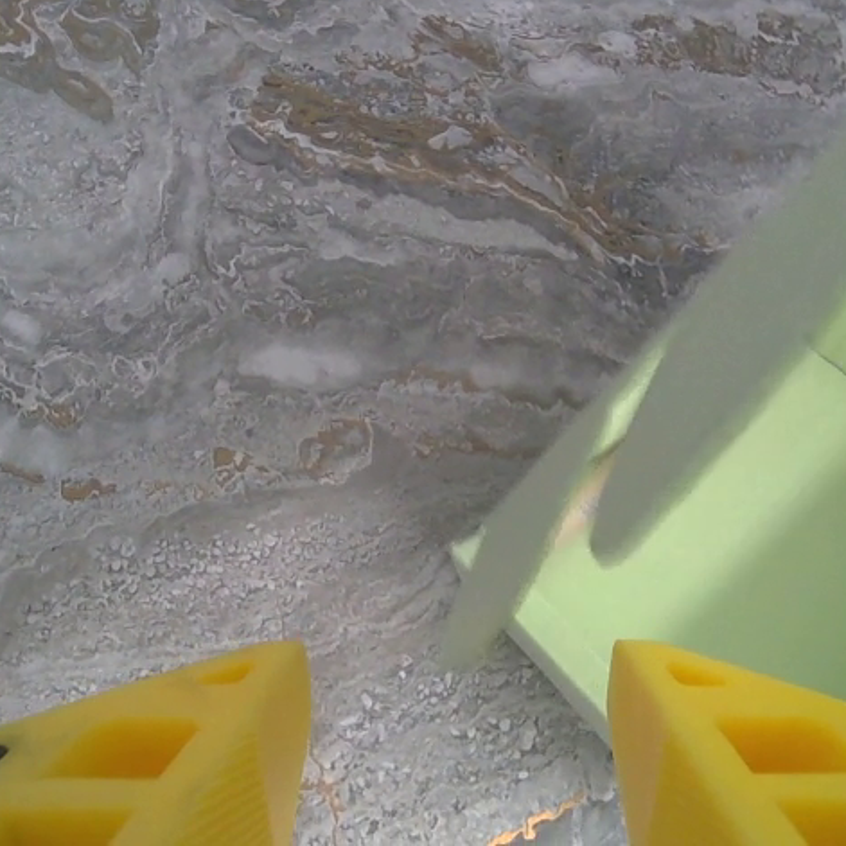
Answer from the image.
If I wanted my jaws lined up with the paper box seen at [800, 559], how far would I slide sideways in millimeters? Format: JSON Positive means right. Answer: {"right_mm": 106}
